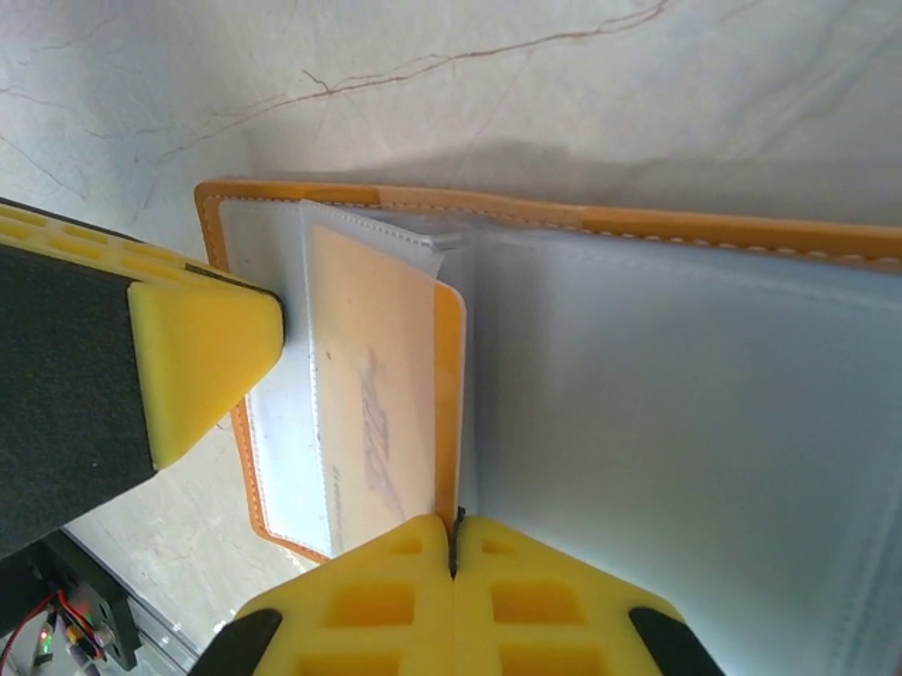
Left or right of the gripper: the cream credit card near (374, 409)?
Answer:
Left
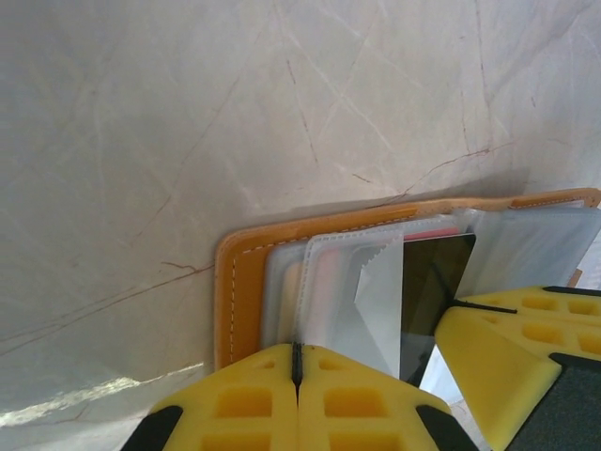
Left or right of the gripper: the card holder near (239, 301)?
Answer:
Left
